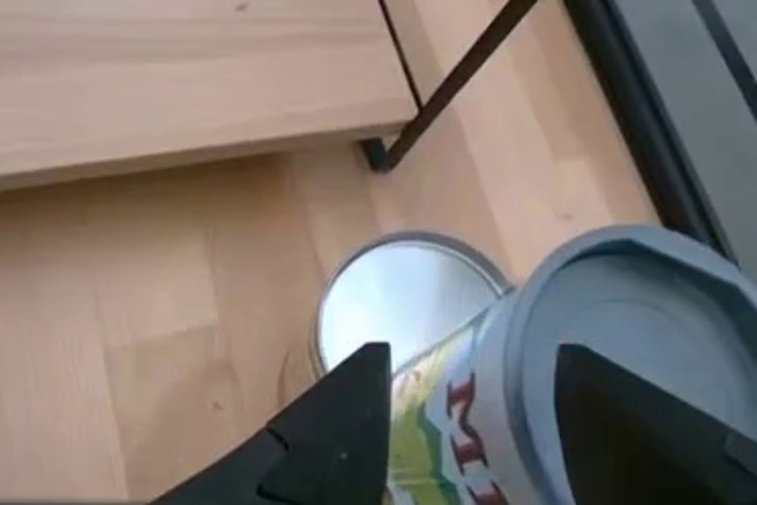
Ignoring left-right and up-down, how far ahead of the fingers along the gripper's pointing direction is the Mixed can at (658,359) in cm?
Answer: 1.2 cm
